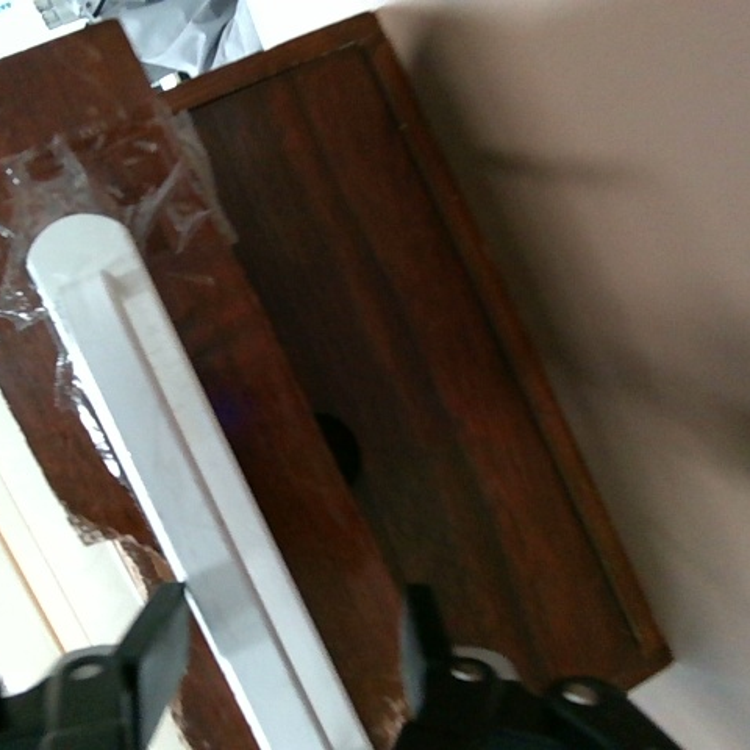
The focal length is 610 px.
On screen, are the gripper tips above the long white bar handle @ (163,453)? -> No.
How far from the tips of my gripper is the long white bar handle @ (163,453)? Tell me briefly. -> 1.9 inches.
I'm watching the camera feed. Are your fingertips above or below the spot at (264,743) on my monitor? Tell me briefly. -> In the 2D image, the fingertips are above the spot at (264,743).
